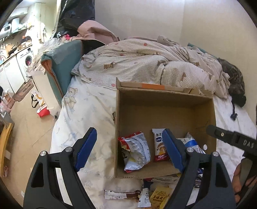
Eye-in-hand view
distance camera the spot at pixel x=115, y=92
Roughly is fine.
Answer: 463 mm.
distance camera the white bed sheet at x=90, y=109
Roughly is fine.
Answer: 371 mm.
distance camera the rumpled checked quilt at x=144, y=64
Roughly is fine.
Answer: 483 mm.
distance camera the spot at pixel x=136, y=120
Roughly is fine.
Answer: 286 mm.
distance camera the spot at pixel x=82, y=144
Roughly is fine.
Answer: 75 mm.
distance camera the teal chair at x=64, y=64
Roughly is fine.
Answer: 396 mm.
